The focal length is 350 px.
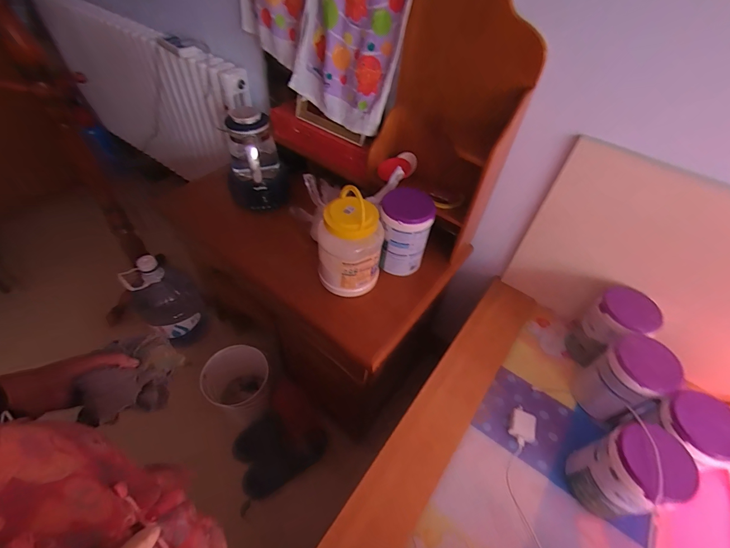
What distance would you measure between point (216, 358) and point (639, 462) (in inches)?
47.75

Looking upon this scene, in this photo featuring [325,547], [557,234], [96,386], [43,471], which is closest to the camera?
[43,471]

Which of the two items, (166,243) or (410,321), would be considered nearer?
(410,321)

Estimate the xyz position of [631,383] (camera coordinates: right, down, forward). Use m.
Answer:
(0.546, 0.224, 0.724)

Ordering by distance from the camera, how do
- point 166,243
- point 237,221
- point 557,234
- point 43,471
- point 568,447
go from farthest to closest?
1. point 166,243
2. point 237,221
3. point 557,234
4. point 568,447
5. point 43,471

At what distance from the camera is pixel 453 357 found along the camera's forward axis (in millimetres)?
895

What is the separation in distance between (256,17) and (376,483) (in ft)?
4.287

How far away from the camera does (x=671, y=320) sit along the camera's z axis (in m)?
0.950

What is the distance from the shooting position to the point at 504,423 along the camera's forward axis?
0.812 meters

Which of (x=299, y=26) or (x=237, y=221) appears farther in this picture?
(x=237, y=221)

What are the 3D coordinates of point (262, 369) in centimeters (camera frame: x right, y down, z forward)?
(-40.1, 37.0, 137.4)

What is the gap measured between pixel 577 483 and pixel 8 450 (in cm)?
88.5

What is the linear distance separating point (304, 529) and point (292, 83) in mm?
1418

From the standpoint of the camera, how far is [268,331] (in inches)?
59.18

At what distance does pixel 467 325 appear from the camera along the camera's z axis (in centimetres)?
98.7

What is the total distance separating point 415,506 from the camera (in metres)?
0.694

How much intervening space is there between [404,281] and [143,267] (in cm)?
101.5

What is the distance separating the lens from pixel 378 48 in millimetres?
870

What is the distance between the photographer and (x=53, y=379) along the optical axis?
47.5 cm

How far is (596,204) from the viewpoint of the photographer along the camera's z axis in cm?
89.2

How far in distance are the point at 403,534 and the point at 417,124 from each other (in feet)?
3.063

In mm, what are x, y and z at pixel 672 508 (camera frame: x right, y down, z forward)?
(583, 444, 671)
